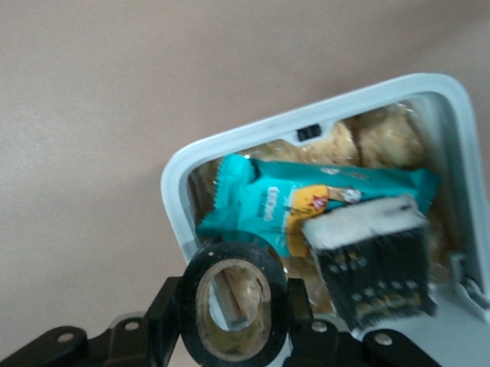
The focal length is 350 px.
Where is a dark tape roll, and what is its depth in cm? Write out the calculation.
Location: (238, 352)
Opposite edges: (179, 310), (287, 305)
Apparent span = √((287 − 179)² + (310 − 305)²) = 108 px
Actual span ≈ 4.4 cm
Depth = focal length × actual span / apparent span = 350 × 4.4 / 108 = 14.3 cm
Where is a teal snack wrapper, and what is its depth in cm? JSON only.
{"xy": [265, 198], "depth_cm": 17.4}
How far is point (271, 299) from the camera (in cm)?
14.1
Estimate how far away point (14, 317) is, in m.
0.298
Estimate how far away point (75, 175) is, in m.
0.277
